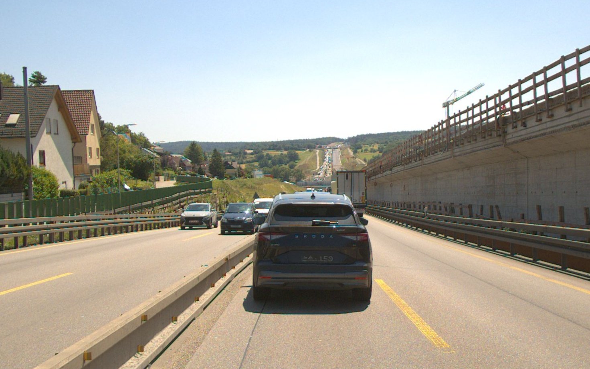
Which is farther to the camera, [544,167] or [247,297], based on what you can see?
[544,167]

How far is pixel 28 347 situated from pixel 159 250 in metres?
13.8

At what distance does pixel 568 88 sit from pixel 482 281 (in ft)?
36.6

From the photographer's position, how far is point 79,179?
222ft

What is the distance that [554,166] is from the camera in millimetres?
25032

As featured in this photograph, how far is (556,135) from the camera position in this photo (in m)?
22.6

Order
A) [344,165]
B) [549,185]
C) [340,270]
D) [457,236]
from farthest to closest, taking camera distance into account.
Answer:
1. [344,165]
2. [457,236]
3. [549,185]
4. [340,270]

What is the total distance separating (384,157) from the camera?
239 ft

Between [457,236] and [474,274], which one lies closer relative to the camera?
[474,274]

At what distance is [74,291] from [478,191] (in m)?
29.0

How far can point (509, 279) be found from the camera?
1268cm

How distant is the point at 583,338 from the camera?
23.7 ft

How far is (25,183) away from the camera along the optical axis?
44.0 metres

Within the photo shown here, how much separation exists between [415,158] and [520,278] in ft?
128

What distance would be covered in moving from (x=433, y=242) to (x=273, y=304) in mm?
16256

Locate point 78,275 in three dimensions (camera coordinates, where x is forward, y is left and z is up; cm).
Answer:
(1358, 451, -180)

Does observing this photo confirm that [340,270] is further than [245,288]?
No

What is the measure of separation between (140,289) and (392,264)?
6.93m

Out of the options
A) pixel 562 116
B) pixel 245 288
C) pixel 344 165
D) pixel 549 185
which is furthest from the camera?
pixel 344 165

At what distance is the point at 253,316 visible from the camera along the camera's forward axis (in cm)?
866

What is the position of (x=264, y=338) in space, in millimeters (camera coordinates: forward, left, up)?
(7198, 338, -1639)

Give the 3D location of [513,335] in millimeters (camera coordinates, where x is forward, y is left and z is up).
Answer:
(7381, -2526, -1658)

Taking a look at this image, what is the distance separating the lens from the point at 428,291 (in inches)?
430
